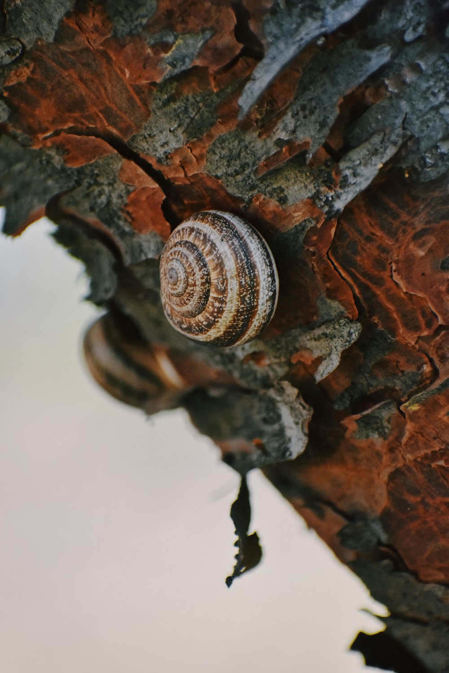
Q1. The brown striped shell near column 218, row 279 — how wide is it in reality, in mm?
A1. 14 mm

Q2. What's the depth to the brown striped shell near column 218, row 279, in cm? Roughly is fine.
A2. 7 cm

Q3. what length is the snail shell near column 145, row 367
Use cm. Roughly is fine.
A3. 2 cm

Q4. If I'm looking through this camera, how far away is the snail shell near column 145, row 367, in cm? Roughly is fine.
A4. 9 cm

